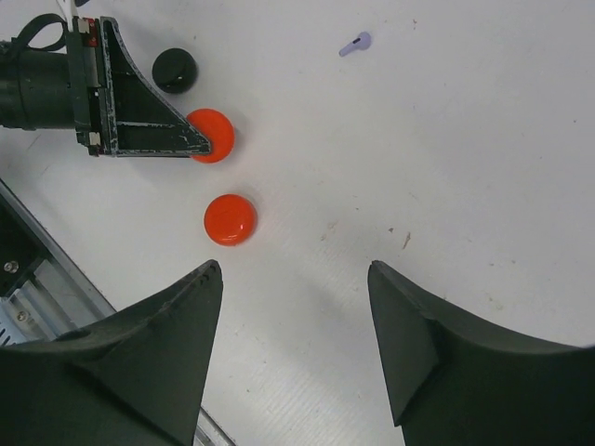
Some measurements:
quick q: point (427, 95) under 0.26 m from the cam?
nope

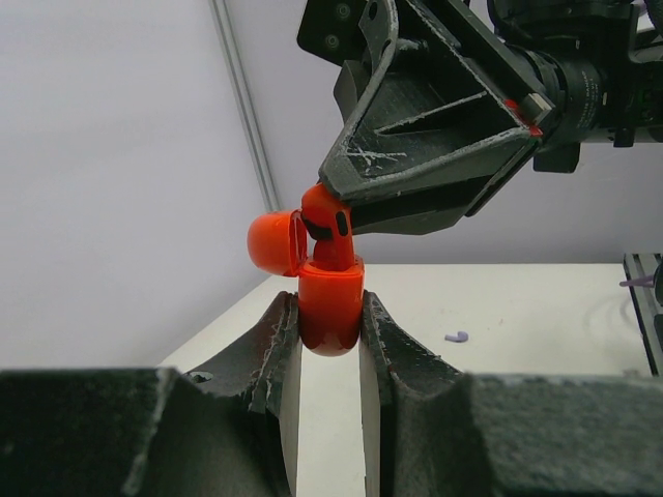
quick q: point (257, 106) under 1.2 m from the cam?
yep

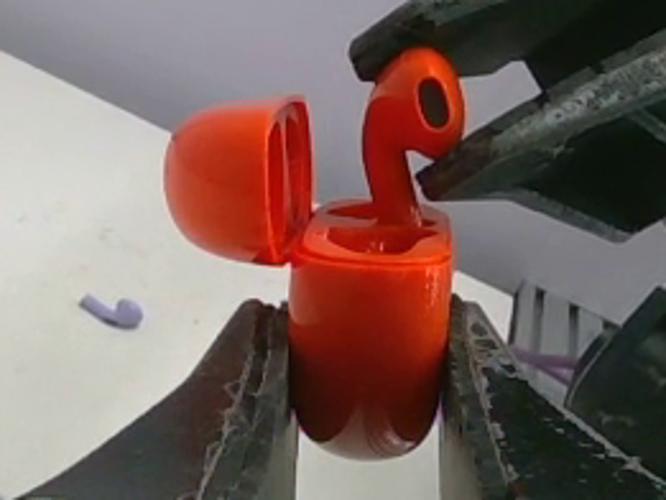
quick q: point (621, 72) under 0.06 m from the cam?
nope

